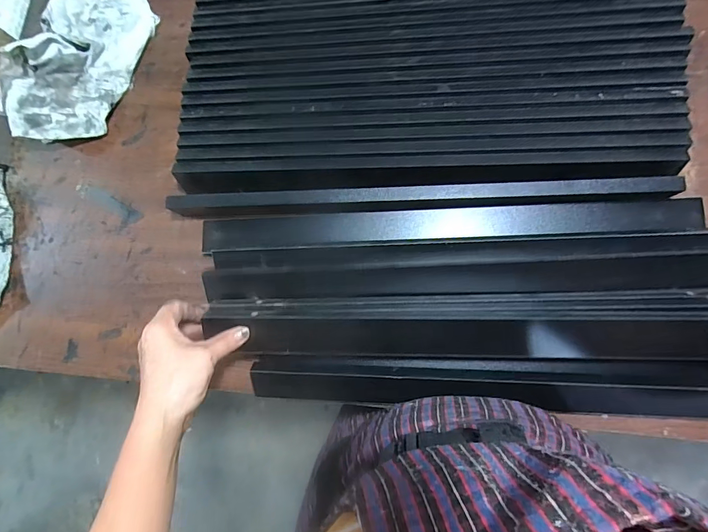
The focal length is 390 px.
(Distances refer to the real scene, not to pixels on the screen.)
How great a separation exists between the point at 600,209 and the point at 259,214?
1.267 feet

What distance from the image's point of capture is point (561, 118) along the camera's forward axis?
416 millimetres

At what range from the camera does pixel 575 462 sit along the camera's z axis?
0.567 ft

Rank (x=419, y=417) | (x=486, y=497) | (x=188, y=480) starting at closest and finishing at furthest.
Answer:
(x=486, y=497)
(x=419, y=417)
(x=188, y=480)

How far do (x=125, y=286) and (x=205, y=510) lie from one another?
1301 millimetres

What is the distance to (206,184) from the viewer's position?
469 mm

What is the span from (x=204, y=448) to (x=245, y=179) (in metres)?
1.33

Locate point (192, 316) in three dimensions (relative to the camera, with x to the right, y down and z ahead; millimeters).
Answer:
(-169, 53, 407)

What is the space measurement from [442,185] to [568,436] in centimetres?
26.9

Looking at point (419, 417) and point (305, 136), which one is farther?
point (305, 136)

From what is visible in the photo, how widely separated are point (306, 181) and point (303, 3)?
0.699 feet

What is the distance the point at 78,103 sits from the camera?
1.658ft

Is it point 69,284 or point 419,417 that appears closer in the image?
point 419,417

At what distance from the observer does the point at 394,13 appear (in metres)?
0.45

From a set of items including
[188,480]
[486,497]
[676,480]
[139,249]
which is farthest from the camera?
[188,480]

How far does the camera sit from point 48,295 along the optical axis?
20.07 inches

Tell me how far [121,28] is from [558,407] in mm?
712

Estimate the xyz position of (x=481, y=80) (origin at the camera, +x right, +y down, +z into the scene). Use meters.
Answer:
(0.143, -0.206, 0.433)

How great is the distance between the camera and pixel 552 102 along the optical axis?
16.50 inches

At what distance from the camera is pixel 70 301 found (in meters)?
0.51

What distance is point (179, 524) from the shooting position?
4.673ft

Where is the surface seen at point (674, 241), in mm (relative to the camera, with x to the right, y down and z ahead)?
(327, -25, 396)

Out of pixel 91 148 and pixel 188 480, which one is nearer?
pixel 91 148
